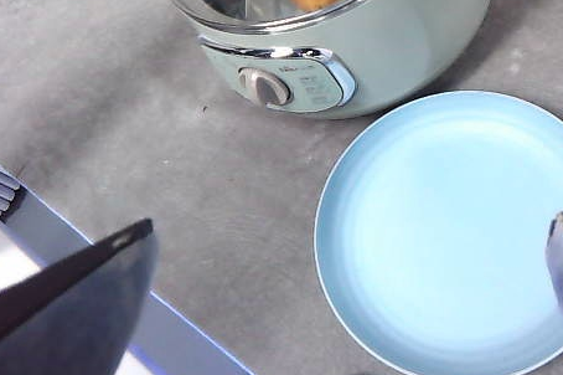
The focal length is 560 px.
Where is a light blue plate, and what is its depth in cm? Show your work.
Location: (442, 199)
Endpoints: (395, 366), (528, 104)
Size in the image = √((528 - 395)² + (366 - 104)²) = 294 px
Physical size ≈ 19.9 cm
Depth = focal length · physical size / size in the image = 560 · 19.9 / 294 = 37.9 cm
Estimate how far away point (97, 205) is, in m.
0.519
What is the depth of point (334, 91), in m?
0.394
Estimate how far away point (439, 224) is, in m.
0.398
